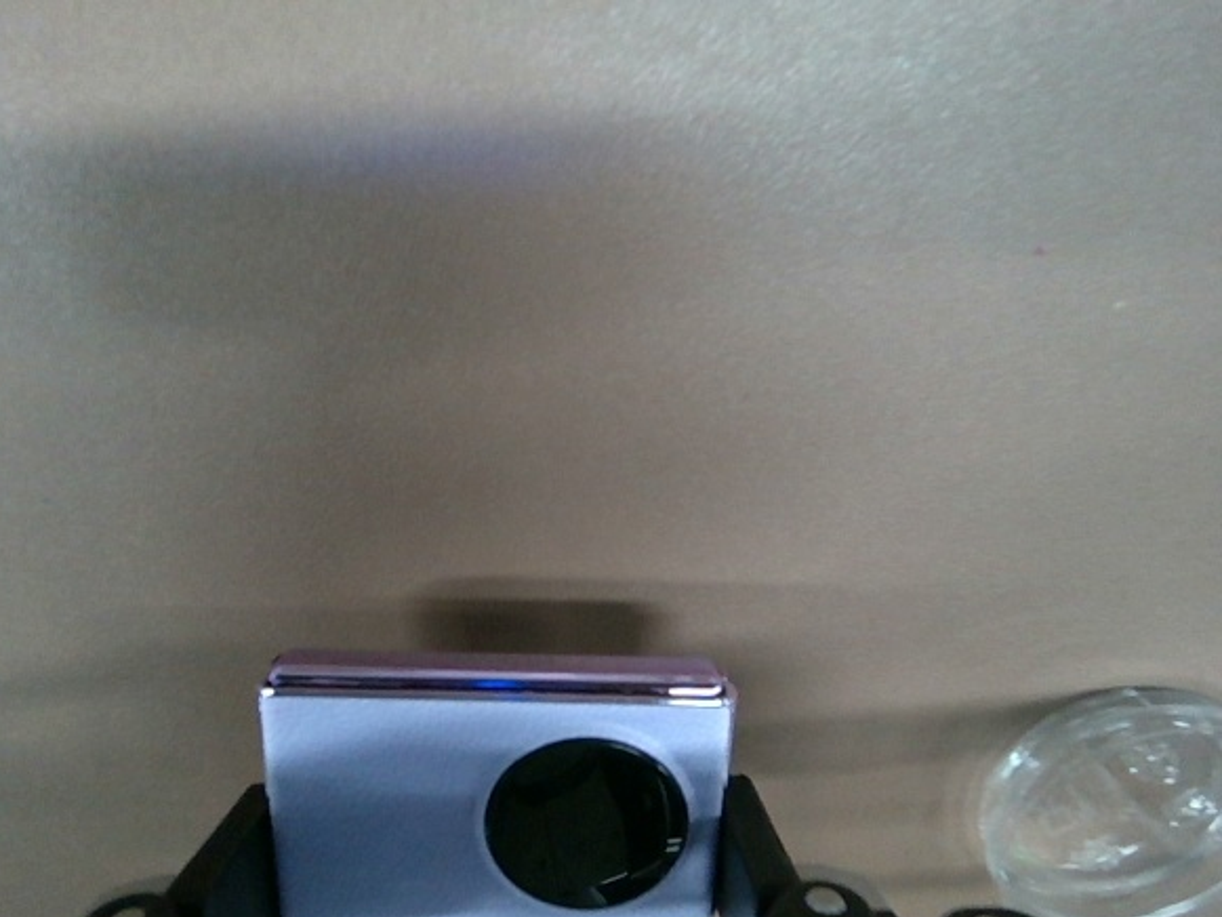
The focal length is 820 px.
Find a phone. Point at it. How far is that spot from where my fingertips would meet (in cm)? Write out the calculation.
Where the fingertips would meet: at (500, 804), depth ≈ 16.4 cm
Phone: at (497, 808), depth ≈ 13.2 cm
Ahead = object depth - fingertip depth = 13.2 - 16.4 = -3.2 cm
Right of the fingertips ≈ 0.2 cm
Down from the fingertips ≈ -1.1 cm
Straight-line distance = √(ahead² + right² + down²) = √((-3.2)² + 0.2² + (-1.1)²) = 3.4 cm
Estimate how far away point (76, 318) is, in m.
0.134
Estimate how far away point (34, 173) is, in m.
0.125
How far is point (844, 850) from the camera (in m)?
0.176
